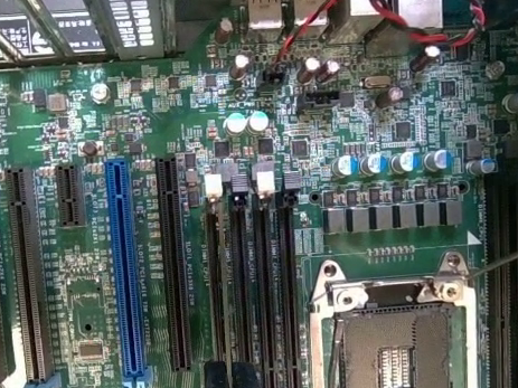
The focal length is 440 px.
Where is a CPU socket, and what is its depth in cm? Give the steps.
Location: (394, 355)
Edge pixels: (309, 351), (477, 343)
Apparent size = √((477 - 309)² + (351 - 343)²) = 168 px
Physical size ≈ 7.8 cm
Depth = focal length × physical size / apparent size = 440 × 7.8 / 168 = 20.4 cm
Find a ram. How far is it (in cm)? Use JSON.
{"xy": [226, 310], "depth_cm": 19.2}
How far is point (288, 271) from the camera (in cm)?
19.1
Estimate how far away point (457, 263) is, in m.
0.196
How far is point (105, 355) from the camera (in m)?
0.195
